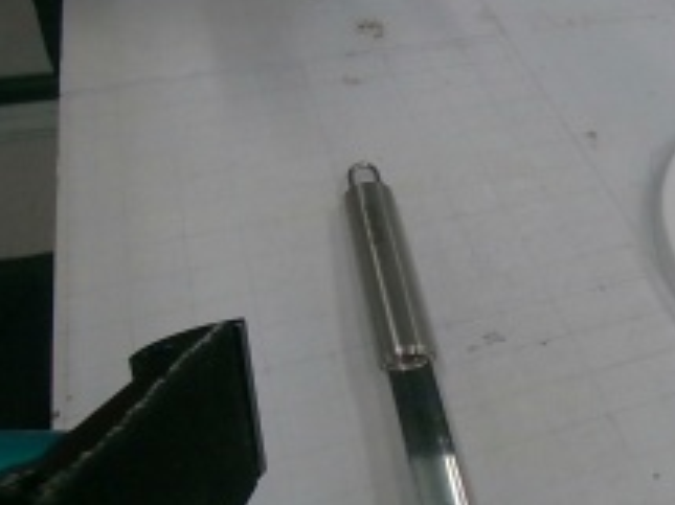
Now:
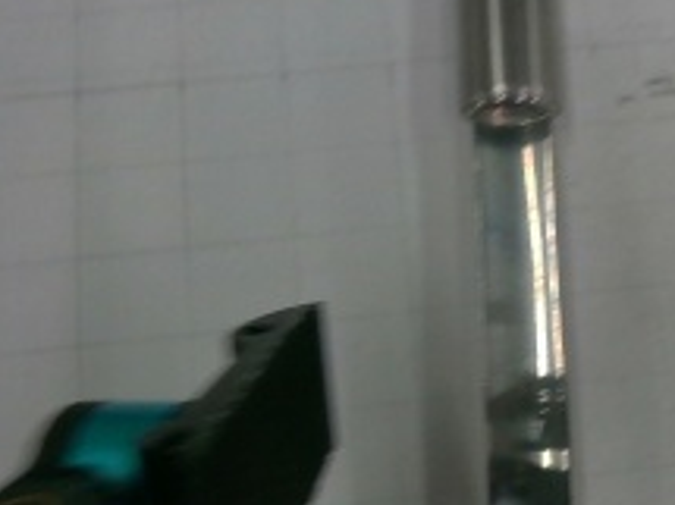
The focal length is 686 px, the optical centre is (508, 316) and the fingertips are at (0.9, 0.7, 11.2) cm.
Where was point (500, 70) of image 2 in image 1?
[396, 337]
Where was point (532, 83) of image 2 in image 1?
[416, 342]
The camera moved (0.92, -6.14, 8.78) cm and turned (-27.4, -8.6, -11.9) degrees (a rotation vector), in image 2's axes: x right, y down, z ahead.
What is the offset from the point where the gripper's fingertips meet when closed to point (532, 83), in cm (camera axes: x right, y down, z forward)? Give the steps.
In image 1: (416, 342)
Lens distortion: small
Without the rotation = (416, 342) rotated by (27.4, 8.6, 11.9) degrees = (550, -15)
Parallax in y = -15 - 83 = -98 px
Pixels from centre = -15 - 316 = -331 px
Depth = (focal length * move down - pixels from centre * move ahead) / parallax = (686 * (-6.14) - (-331) * 8.78) / (-98) = (-4212.04 - (-2906.18)) / (-98) = -1305.86 / (-98) = 13.3 cm
Right of the camera = (x - centre x) * depth / focal length = (532 - 508) * 13.3 / 686 = 0.5 cm
Down from the camera = (y - centre y) * depth / focal length = (83 - 316) * 13.3 / 686 = -4.5 cm
Offset = (right, down, depth) - fingertips = (0.5, -4.5, 13.3) - (0.9, 0.7, 11.2) = (-0.4, -5.2, 2.1) cm
Is that point where the fingertips would close? no
